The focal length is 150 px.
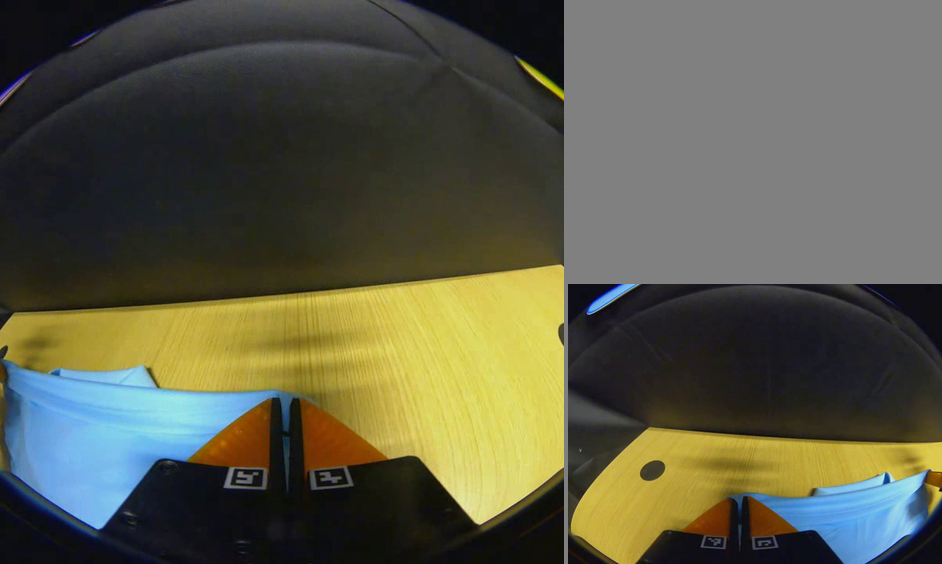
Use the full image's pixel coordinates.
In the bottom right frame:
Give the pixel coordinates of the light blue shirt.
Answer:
[852,520]

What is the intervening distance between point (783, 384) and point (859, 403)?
11.4cm

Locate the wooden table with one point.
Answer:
(705,469)

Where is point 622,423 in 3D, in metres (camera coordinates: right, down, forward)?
(-0.359, -0.008, 0.279)

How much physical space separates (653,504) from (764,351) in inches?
10.69

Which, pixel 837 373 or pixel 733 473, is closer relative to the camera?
pixel 837 373

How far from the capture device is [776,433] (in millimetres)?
267

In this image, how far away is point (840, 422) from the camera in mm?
210

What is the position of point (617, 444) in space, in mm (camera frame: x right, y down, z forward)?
(-366, 59, 261)

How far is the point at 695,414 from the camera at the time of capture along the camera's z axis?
9.64 inches

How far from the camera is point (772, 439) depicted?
0.924ft

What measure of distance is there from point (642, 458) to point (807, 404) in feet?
1.094

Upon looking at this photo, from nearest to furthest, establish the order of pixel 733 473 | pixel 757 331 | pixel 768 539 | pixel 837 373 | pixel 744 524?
pixel 768 539 < pixel 744 524 < pixel 757 331 < pixel 837 373 < pixel 733 473

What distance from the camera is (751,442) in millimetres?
279

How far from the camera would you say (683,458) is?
245mm

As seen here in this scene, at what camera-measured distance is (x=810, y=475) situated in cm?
20.0

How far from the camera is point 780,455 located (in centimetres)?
24.1

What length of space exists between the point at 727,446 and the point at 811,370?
0.677 feet

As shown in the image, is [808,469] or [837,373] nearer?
[837,373]
